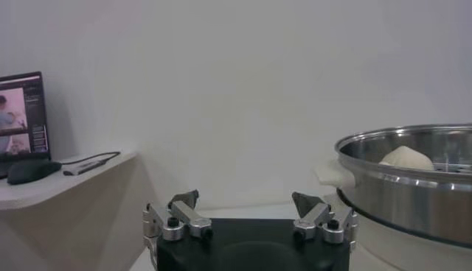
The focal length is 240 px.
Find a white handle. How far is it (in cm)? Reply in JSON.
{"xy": [332, 174], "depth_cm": 33.3}
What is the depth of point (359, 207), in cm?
31.2
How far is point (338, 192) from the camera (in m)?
0.371
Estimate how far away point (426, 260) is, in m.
0.253
